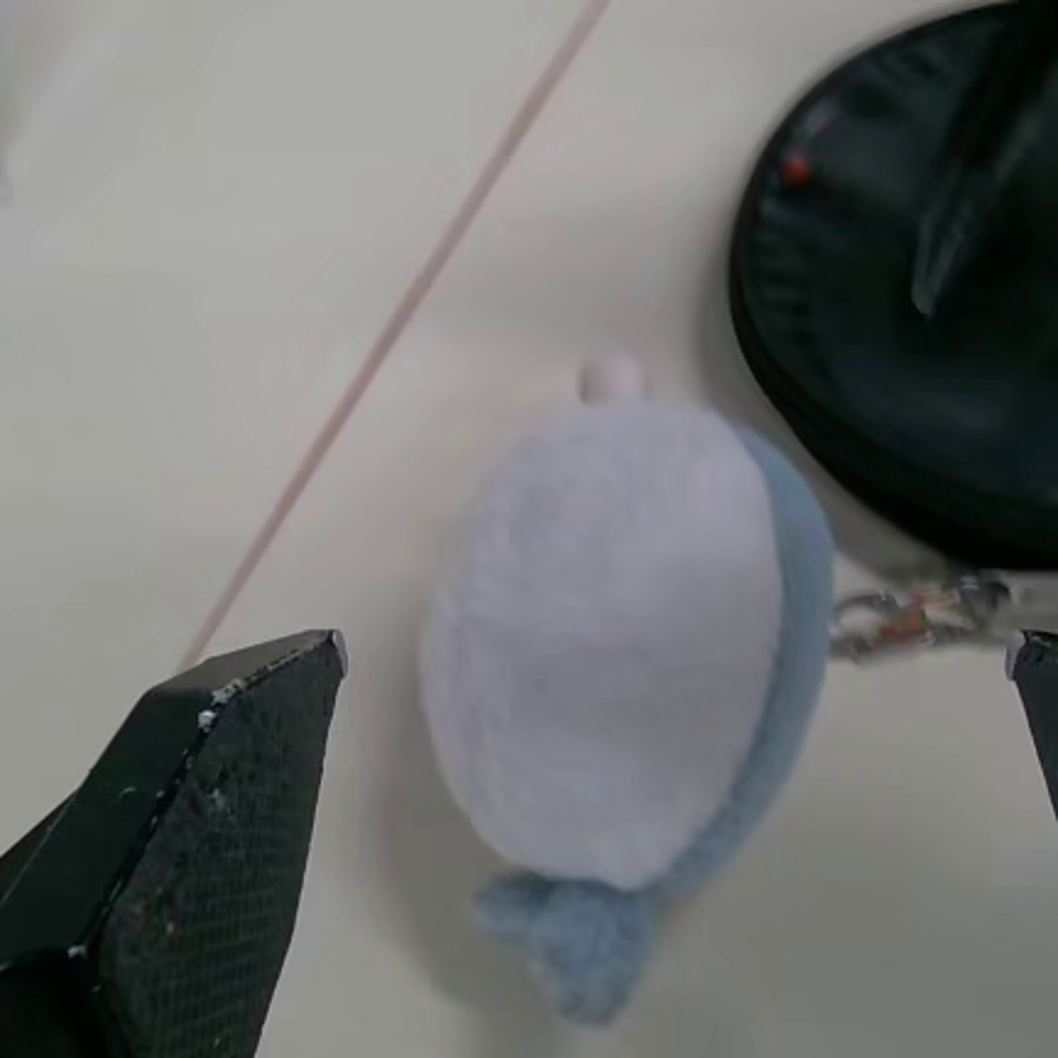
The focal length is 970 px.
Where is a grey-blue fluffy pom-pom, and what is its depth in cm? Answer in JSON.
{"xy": [584, 931], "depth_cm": 14.1}
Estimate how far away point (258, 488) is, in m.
0.218
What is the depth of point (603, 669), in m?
0.140
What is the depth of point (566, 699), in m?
0.140
